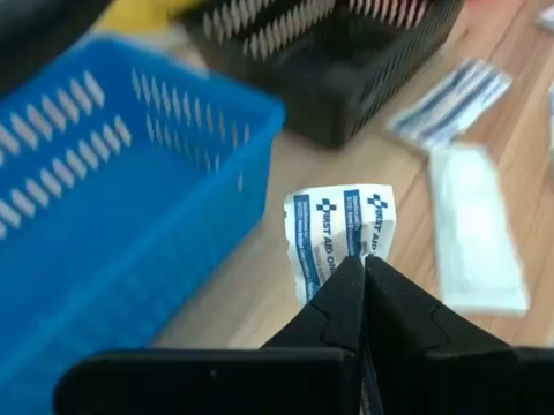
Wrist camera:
- The blue-striped strip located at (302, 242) doesn't move. Which way, right or left, does the plain white packet located at (480, 270) need to travel in the image to reach it?
A) left
B) right
- A
- relative to the plain white packet located at (480, 270), is the long white packet located at (339, 217) left or right in the picture?
A) left
B) right
- A
- Looking at the plain white packet located at (480, 270), would the long white packet located at (339, 217) have to come closer to the camera or go farther from it to end up there?
A) farther
B) closer
- A
- Is the plain white packet located at (480, 270) too wide to fit in the gripper, which opens to 5 cm?
A) Yes
B) No
- B
- Camera-relative depth: does the plain white packet located at (480, 270) move closer or farther to get to the blue-striped strip?
A) farther
B) closer
- B
